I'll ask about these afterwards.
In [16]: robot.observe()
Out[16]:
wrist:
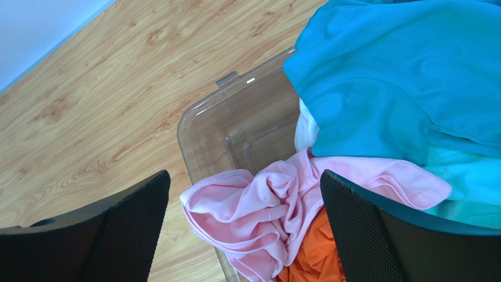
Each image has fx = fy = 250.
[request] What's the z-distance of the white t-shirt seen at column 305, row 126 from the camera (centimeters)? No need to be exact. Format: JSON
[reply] {"value_cm": 35}
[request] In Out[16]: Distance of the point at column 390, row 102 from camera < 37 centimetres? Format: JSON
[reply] {"value": true}
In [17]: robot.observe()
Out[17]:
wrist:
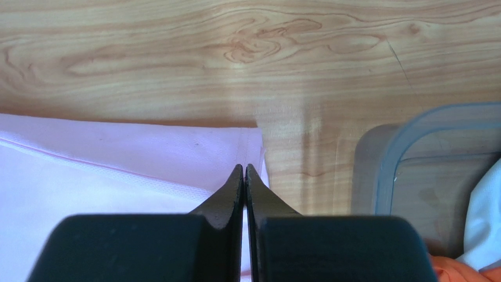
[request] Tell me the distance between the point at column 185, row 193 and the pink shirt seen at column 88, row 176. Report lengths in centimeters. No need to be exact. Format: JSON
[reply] {"value_cm": 9}
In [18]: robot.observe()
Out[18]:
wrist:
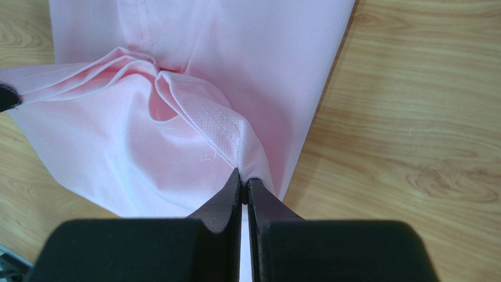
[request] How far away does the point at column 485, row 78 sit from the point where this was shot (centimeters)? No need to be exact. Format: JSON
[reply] {"value_cm": 13}
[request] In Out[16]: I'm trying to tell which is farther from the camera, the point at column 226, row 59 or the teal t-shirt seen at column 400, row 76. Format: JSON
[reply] {"value": "point at column 226, row 59"}
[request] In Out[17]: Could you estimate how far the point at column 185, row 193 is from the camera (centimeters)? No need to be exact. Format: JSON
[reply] {"value_cm": 22}
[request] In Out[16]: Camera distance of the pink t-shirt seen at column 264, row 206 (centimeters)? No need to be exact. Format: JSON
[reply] {"value_cm": 28}
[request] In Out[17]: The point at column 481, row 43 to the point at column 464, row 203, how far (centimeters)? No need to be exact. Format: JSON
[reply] {"value_cm": 15}
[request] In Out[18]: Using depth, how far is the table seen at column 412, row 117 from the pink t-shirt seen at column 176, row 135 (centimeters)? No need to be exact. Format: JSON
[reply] {"value_cm": 16}
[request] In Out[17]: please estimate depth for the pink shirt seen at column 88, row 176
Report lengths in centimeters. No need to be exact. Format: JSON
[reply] {"value_cm": 22}
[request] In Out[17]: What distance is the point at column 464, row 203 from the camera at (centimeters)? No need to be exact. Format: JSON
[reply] {"value_cm": 25}
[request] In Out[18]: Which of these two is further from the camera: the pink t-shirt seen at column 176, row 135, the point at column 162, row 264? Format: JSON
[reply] {"value": "pink t-shirt seen at column 176, row 135"}
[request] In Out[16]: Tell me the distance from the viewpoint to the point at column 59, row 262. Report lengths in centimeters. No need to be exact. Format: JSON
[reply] {"value_cm": 6}
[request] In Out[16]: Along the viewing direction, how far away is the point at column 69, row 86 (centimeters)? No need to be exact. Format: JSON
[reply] {"value_cm": 59}
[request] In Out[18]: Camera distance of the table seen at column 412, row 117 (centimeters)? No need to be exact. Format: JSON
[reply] {"value_cm": 15}
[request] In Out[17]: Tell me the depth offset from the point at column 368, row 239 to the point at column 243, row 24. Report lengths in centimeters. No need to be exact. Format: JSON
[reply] {"value_cm": 17}
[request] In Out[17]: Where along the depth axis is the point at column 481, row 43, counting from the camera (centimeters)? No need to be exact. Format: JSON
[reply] {"value_cm": 22}
